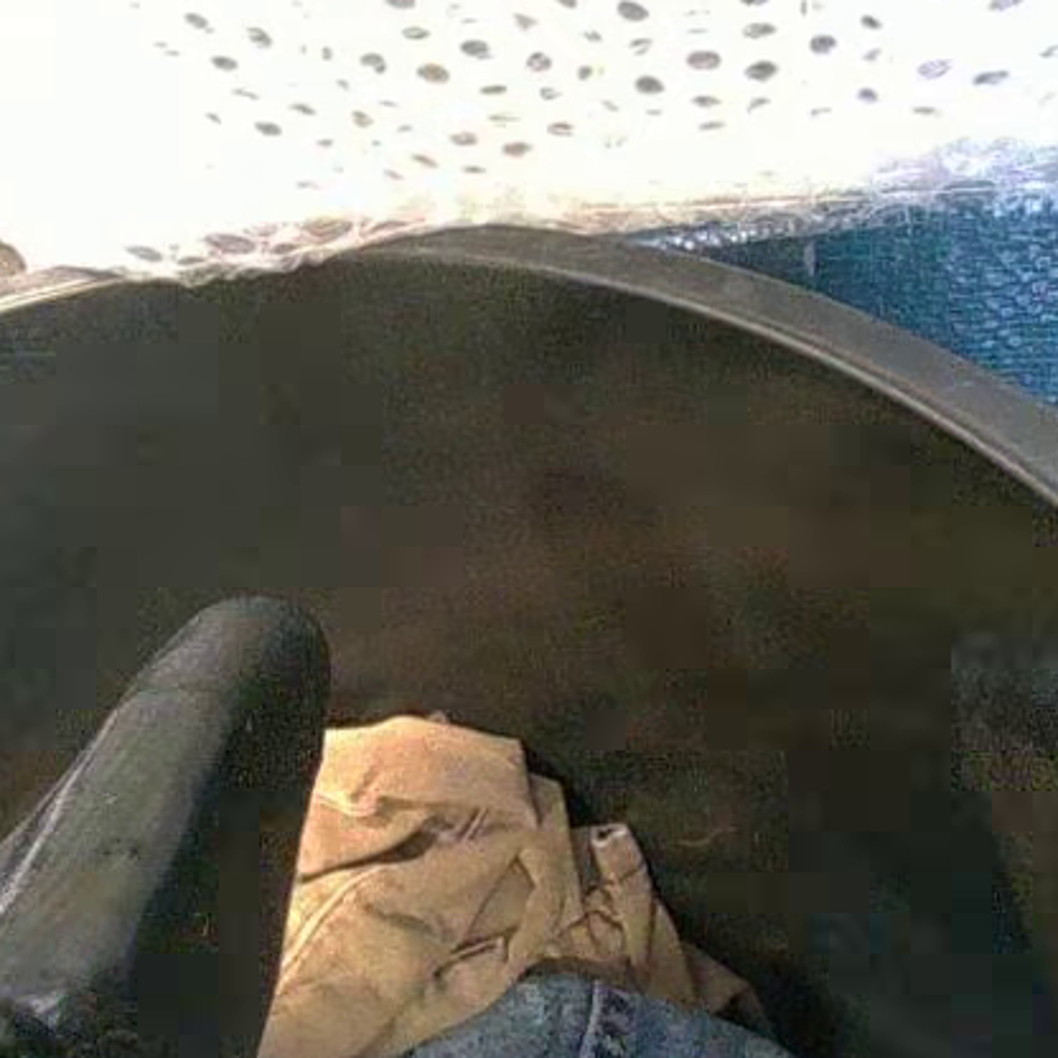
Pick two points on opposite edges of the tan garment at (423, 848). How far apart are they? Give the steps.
Real span ≈ 6.7 cm
Opposite edges: (385, 722), (473, 1012)
Apparent span = sqrt((473 - 385)^2 + (1012 - 722)^2) = 303 px
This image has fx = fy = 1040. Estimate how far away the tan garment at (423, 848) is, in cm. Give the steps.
Depth = focal length * real span / apparent span = 1040 * 6.7 / 303 = 23.0 cm
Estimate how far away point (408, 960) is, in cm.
22.3
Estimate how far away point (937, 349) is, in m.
0.12
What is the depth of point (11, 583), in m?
0.22
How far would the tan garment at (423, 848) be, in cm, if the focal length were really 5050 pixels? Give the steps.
Depth = focal length * real span / apparent span = 5050 * 6.7 / 303 = 111.7 cm
